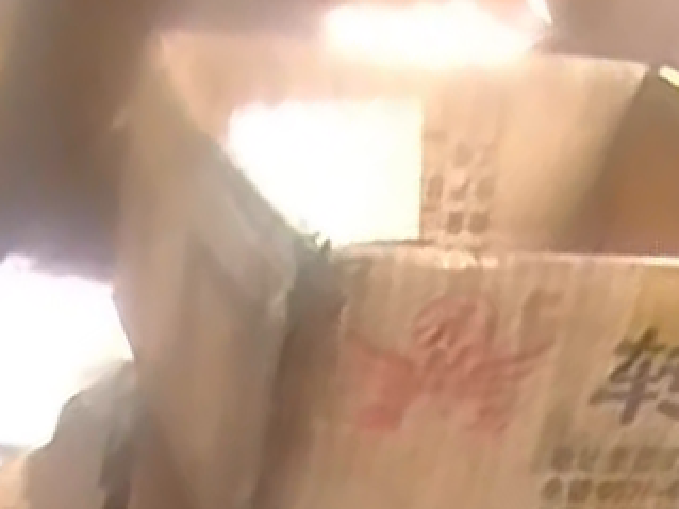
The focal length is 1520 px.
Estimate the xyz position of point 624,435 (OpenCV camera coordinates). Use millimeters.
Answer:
(98, 63, 536)

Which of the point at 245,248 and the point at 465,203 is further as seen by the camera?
the point at 465,203

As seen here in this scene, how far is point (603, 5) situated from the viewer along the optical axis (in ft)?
4.604

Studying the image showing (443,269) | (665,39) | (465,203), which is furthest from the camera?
(665,39)

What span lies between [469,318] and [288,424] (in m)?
0.070

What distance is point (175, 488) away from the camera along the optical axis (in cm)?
62.7

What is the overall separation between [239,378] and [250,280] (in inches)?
1.48

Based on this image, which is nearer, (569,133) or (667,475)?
(667,475)

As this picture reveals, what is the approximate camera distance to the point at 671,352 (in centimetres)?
52.6

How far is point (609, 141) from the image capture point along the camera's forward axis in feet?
2.690

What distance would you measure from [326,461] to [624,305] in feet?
0.363

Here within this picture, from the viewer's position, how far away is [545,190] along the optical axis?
82.2 centimetres

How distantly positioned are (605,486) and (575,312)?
0.073 metres

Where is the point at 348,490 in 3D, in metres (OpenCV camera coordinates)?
(0.003, 0.080, 0.515)

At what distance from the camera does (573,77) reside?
80.5cm

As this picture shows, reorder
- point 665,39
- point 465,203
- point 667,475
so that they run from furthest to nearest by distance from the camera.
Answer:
point 665,39
point 465,203
point 667,475

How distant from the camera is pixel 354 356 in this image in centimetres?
49.3

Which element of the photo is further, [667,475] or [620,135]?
[620,135]

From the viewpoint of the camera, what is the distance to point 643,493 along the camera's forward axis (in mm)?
550

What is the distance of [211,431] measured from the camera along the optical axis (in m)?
0.568

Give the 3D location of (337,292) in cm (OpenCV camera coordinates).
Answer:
(-0.1, 1.2, 48.4)

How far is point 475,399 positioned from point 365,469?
0.044m

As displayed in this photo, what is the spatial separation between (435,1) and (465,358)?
0.882 meters
